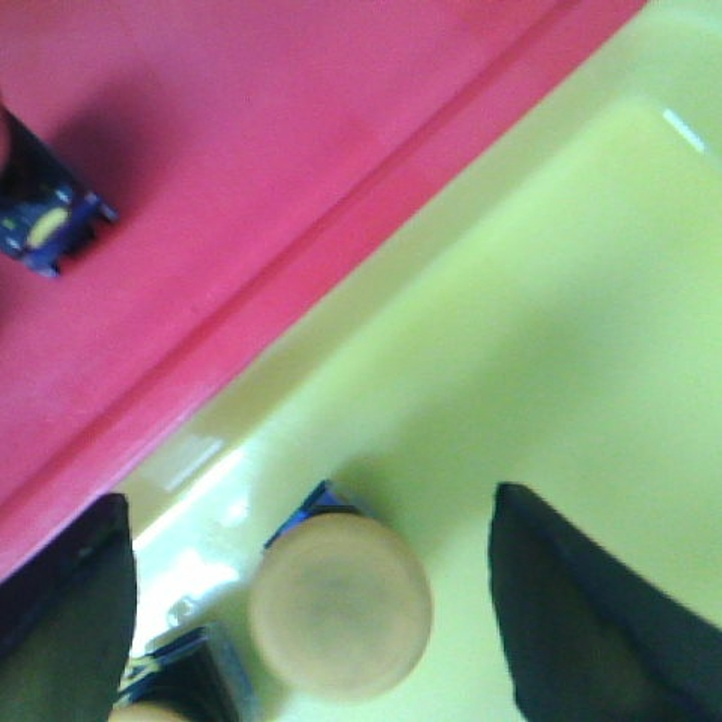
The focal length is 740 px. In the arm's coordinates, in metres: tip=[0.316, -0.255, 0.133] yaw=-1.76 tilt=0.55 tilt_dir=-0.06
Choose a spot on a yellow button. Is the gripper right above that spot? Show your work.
Yellow button: at (339, 606)
Spot straight below the gripper: (342, 530)
Offset right in the picture ≈ -0.001 m
Offset up in the picture ≈ -0.015 m
Picture right, in the arm's axes = (cos(yaw), sin(yaw)) = (cos(-1.76), sin(-1.76)) = (-0.188, -0.982)
Picture up, in the arm's axes = (-sin(yaw), cos(yaw)) = (0.982, -0.188)
Move = offset right × picture right + offset up × picture up = -0.001 × (-0.188, -0.982) + (-0.015) × (0.982, -0.188) = (-0.015, 0.004) m
New position = tip + move = (0.316, -0.255) + (-0.015, 0.004) = (0.301, -0.251) m
Length of the move = √((-0.015)² + 0.004²) = 0.016 m
Lined up (within 0.02 m)? 0.016 < 0.02, so yes
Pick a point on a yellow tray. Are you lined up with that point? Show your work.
Yellow tray: at (584, 331)
Spot straight below the gripper: (342, 530)
Offset right in the picture ≈ 0.072 m
Offset up in the picture ≈ 0.055 m
Picture right, in the arm's axes = (cos(yaw), sin(yaw)) = (cos(-1.76), sin(-1.76)) = (-0.188, -0.982)
Picture up, in the arm's axes = (-sin(yaw), cos(yaw)) = (0.982, -0.188)
Move = offset right × picture right + offset up × picture up = 0.072 × (-0.188, -0.982) + 0.055 × (0.982, -0.188) = (0.040, -0.081) m
New position = tip + move = (0.316, -0.255) + (0.040, -0.081) = (0.356, -0.336) m
Length of the move = √(0.040² + (-0.081)²) = 0.090 m
Lined up (within 0.02 m)? 0.090 ≥ 0.02, so no
